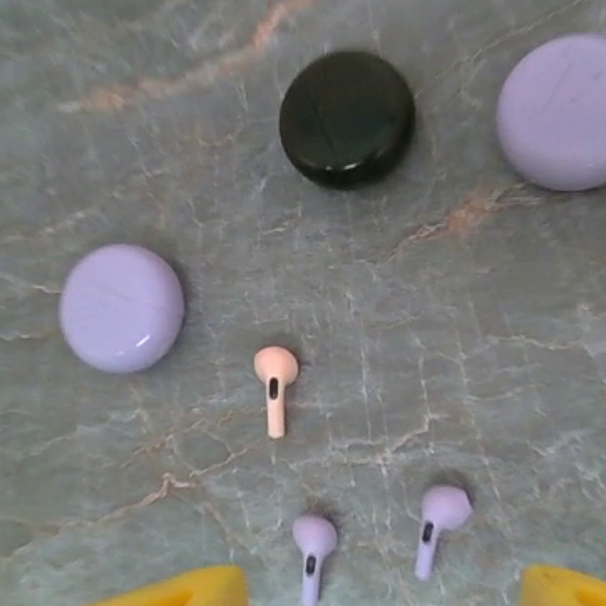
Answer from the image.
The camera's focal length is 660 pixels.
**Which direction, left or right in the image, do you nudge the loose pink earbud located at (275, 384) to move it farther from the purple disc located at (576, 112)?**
left

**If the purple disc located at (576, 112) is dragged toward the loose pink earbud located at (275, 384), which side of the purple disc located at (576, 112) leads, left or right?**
left

